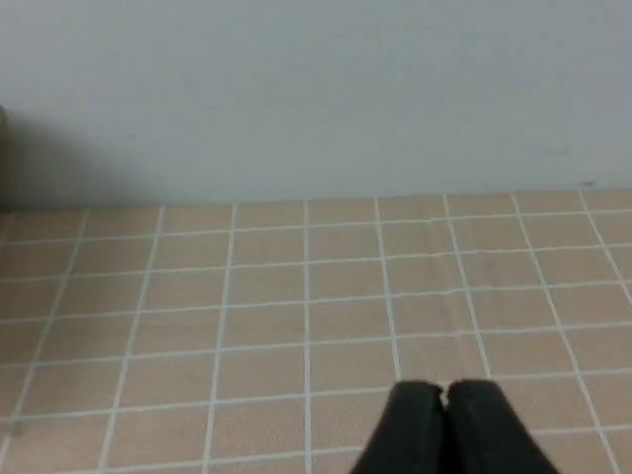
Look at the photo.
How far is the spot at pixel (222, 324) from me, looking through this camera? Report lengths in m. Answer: It's 0.53 metres away.
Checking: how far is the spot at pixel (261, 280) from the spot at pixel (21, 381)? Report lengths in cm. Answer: Around 14 centimetres, point to point.
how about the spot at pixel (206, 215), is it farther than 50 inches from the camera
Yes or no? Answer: No
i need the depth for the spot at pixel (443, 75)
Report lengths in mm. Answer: I'd estimate 597 millimetres.
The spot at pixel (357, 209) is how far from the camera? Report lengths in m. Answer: Somewhere near 0.63 metres.
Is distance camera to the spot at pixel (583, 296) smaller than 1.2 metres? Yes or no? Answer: Yes
